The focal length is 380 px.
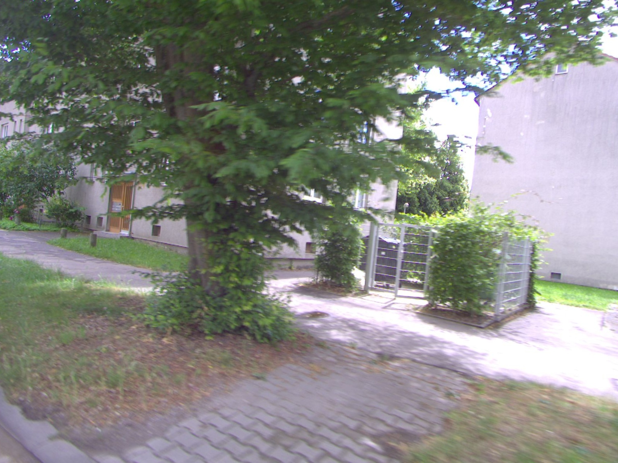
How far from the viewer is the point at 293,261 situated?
41.6 feet

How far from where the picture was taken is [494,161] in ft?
15.1

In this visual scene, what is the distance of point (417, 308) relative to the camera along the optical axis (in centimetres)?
766

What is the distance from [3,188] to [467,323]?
2085 centimetres

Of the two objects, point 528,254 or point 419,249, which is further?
point 419,249

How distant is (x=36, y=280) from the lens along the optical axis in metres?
6.17

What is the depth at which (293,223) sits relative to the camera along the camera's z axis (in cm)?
465

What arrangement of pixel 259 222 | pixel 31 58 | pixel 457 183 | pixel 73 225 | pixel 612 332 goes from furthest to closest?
pixel 457 183 > pixel 73 225 > pixel 612 332 > pixel 259 222 > pixel 31 58

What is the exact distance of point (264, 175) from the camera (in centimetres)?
291

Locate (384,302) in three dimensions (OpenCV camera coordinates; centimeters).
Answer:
(164, 148, 815)

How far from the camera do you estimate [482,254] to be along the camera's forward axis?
7.69 metres

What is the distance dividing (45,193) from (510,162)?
18.7 meters

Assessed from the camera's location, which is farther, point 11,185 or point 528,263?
point 11,185

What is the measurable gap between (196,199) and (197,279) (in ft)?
3.78

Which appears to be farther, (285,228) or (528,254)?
(528,254)

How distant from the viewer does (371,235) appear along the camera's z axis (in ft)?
31.0

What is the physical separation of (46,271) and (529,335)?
8800 mm

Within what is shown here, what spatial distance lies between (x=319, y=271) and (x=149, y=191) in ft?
26.1

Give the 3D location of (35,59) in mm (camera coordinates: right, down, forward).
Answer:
(-1919, -1161, 2829)

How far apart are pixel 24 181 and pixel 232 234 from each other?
55.1 feet

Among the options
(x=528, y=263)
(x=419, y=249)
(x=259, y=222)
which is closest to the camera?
(x=259, y=222)

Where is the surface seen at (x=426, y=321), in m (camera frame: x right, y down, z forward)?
(2.12, 1.57, 6.72)

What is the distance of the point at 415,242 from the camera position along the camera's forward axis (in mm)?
12512
